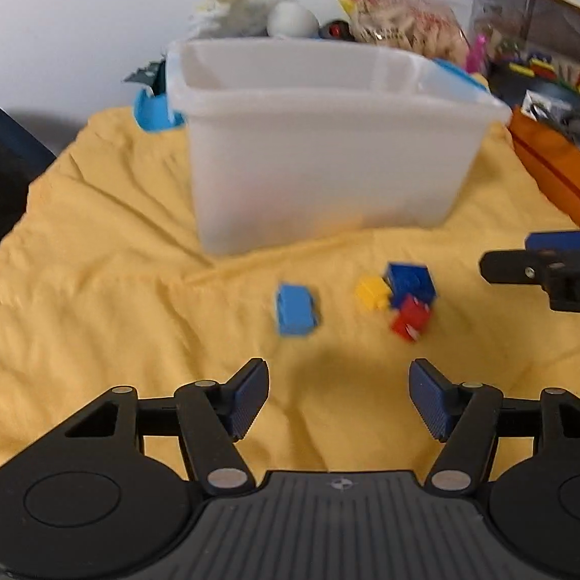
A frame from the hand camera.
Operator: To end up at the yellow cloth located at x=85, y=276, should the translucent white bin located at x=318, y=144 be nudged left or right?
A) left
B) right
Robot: A) left
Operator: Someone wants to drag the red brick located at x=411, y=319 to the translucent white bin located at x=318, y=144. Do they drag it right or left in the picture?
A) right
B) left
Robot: B) left
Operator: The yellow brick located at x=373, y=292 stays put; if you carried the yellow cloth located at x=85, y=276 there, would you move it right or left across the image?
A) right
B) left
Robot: A) right
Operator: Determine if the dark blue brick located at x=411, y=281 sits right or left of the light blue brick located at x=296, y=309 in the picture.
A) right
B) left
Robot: A) right
